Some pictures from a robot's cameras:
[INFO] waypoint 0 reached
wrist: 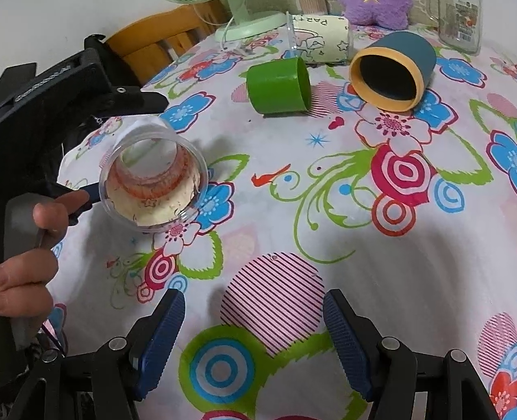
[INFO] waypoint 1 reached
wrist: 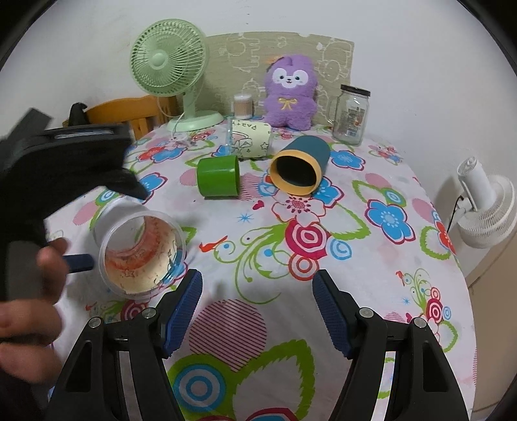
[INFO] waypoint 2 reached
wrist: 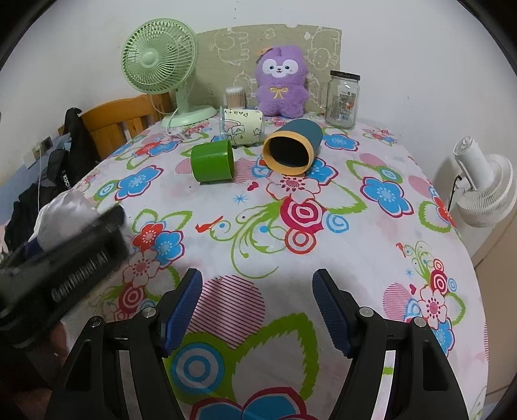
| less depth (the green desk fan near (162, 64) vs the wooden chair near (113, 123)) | The green desk fan |
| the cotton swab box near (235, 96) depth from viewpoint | 49.5cm |
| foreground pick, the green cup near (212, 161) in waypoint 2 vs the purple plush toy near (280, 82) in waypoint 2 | The green cup |
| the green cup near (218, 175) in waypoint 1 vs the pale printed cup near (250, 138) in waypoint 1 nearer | The green cup |
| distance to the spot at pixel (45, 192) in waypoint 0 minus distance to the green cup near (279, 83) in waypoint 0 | -4.9cm |
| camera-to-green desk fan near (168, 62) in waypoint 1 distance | 30.7cm |
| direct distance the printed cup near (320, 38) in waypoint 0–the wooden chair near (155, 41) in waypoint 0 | 73.0cm |
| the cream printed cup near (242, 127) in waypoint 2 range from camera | 28.9cm |
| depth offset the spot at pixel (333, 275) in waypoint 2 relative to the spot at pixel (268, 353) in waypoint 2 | 3.9cm |
